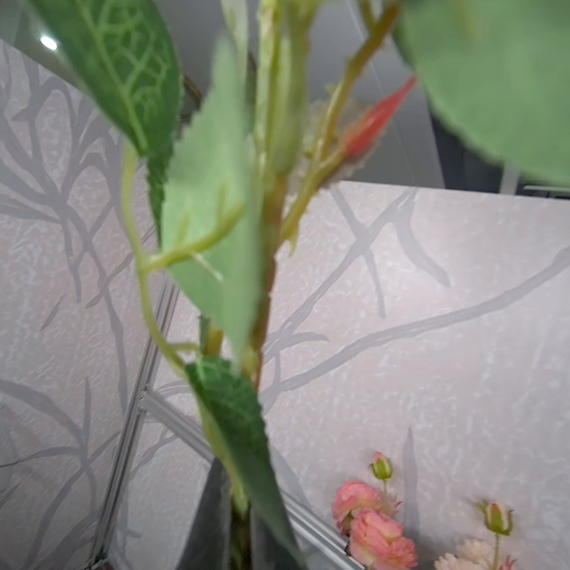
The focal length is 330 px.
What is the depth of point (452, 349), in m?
0.48
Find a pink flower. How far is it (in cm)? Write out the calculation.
Position in the image: (379, 547)
Opposite edges: (350, 539), (408, 539)
Apparent size = 408 - 350 = 58 px
Actual size ~ 6.8 cm
Depth = focal length * actual size / apparent size = 330 * 6.8 / 58 = 38.7 cm
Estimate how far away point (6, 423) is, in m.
0.61
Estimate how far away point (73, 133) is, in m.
0.58
